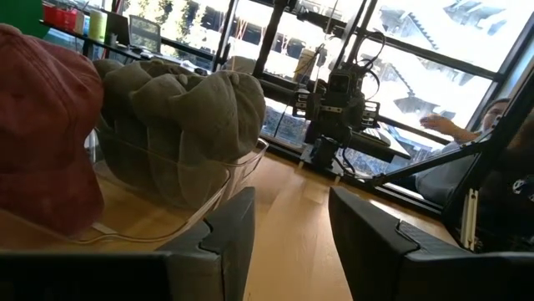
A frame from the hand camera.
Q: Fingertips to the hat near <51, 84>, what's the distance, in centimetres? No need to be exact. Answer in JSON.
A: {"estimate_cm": 28}
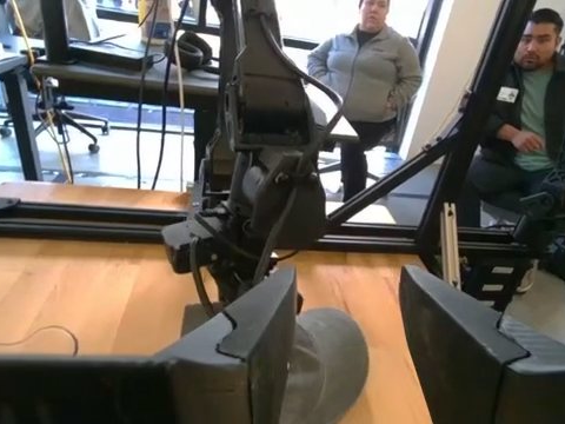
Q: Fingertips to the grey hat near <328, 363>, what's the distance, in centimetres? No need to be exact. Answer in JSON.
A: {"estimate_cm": 33}
